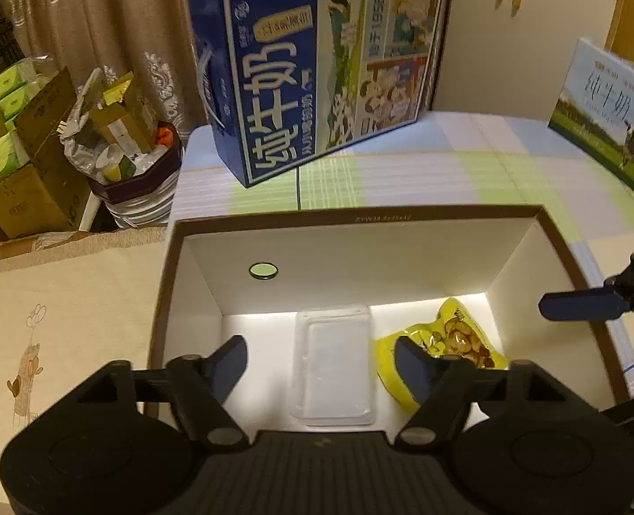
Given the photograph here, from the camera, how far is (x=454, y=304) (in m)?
0.252

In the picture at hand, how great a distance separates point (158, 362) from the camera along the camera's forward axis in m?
0.134

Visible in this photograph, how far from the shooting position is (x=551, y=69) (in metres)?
0.550

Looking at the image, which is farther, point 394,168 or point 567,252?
point 394,168

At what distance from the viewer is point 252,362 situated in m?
0.242

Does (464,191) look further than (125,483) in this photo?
Yes

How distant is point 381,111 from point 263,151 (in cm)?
16.8

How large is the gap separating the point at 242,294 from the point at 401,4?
0.339m

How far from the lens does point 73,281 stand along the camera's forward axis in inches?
24.13

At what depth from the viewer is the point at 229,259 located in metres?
0.204

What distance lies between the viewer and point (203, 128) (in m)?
0.431

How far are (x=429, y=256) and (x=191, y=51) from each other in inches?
52.31

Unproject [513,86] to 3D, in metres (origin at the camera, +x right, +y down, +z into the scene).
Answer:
(0.565, -0.498, 0.732)

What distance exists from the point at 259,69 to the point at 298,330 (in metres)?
0.229

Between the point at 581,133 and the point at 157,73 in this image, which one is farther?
the point at 157,73

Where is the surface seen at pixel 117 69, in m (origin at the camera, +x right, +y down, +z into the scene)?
(-0.840, -0.793, 1.030)

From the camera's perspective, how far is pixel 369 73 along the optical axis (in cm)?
33.0
